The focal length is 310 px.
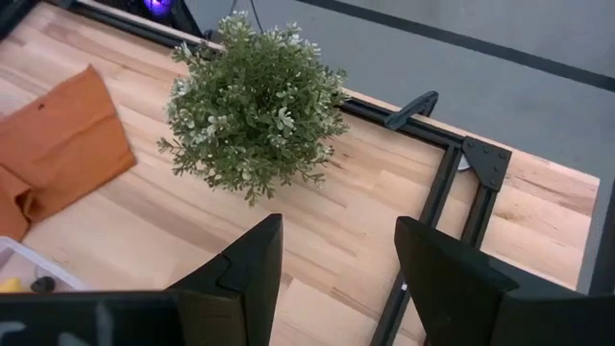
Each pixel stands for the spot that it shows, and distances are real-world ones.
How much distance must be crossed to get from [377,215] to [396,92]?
115.9cm

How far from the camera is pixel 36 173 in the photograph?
496 millimetres

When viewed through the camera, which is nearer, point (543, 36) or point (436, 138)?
point (436, 138)

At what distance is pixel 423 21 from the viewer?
157.1cm

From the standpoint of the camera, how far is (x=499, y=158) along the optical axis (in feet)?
1.334

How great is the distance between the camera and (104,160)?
49.3 centimetres

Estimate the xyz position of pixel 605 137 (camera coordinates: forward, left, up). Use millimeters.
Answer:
(1278, -1236, 157)

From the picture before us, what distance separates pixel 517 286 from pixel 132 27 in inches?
27.65

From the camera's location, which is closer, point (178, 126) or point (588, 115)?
point (178, 126)

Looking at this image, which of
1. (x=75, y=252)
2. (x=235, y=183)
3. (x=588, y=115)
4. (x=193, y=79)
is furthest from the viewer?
(x=588, y=115)

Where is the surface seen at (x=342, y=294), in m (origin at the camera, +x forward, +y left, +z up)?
(0.393, -0.047, -0.149)

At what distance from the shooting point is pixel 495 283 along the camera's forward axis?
63 millimetres

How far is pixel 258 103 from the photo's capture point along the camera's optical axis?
0.989ft

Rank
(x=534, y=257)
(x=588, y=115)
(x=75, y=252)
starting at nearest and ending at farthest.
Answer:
1. (x=534, y=257)
2. (x=75, y=252)
3. (x=588, y=115)

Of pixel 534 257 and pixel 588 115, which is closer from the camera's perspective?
pixel 534 257

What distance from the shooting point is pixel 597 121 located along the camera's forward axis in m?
1.308

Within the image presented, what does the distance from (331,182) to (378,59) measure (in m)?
1.260

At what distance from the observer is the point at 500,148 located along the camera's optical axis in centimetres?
41.1

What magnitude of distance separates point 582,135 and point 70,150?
173.3 cm

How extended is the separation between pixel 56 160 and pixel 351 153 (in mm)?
470

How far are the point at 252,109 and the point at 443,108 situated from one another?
4.350 ft

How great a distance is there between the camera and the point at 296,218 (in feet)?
1.421

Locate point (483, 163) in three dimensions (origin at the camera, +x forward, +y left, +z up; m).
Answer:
(0.405, -0.232, 0.016)
